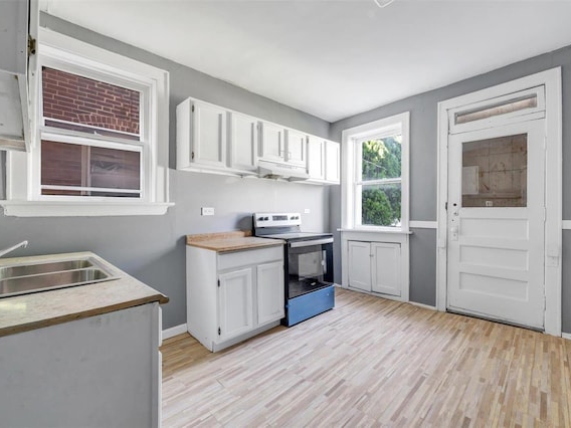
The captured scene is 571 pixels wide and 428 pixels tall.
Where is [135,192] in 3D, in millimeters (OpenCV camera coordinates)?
(-1414, -204, 2648)

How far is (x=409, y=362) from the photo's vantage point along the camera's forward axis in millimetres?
2159

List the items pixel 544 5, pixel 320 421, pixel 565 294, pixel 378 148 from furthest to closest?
pixel 378 148, pixel 565 294, pixel 544 5, pixel 320 421

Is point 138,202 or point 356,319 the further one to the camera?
point 356,319

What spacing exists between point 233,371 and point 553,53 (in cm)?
403

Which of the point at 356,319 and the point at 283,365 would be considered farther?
the point at 356,319

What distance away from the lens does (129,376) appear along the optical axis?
107 centimetres

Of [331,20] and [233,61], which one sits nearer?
[331,20]

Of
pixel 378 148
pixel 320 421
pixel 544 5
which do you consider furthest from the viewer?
pixel 378 148

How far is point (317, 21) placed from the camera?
2.16 m

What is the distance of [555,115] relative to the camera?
8.14 ft

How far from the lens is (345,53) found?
258 centimetres

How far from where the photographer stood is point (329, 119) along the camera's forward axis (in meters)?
4.38

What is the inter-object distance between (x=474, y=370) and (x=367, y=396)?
933 millimetres

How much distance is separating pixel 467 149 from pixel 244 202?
8.71 ft

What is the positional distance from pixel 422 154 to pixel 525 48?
4.33ft

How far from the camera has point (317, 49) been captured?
2529mm

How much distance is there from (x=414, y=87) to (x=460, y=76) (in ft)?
1.58

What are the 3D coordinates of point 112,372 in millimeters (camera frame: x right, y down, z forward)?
(-638, 585, 1039)

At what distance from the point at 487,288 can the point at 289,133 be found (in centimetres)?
285

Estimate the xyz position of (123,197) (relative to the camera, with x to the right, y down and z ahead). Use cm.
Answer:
(-148, -15, 258)

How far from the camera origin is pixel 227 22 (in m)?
2.20

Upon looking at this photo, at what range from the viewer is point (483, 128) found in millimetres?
2919
